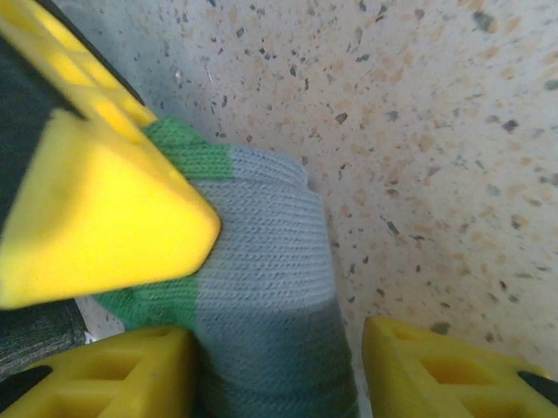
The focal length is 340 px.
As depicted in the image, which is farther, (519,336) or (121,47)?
(121,47)

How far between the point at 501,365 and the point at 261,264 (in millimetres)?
51

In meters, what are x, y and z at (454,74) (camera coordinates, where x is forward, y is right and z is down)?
(0.077, 0.040, -0.031)

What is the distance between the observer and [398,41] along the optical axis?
8.3cm

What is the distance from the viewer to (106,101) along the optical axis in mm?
63

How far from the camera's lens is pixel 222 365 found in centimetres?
7.8

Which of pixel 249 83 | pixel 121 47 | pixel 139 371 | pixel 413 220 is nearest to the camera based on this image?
pixel 139 371

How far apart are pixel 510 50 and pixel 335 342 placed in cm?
7.6

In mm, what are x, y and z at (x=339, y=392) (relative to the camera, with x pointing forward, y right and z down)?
(83, 15, 45)

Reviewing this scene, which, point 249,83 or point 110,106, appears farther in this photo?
point 249,83

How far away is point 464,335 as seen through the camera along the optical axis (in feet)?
0.282

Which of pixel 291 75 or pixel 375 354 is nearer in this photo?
pixel 375 354

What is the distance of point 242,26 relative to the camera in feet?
0.362

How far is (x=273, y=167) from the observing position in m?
0.084

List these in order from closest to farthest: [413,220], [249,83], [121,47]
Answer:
[413,220] < [249,83] < [121,47]

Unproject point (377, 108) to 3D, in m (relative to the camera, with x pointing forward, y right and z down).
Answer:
(0.089, 0.026, -0.026)

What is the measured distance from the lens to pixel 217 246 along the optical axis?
0.256 feet

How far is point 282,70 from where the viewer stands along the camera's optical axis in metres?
0.104

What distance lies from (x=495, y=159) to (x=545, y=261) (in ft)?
0.080

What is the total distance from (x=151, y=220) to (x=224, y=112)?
0.068 metres

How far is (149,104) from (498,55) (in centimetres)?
12.7

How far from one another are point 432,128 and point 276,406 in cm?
7.4

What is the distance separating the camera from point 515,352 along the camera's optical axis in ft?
0.262
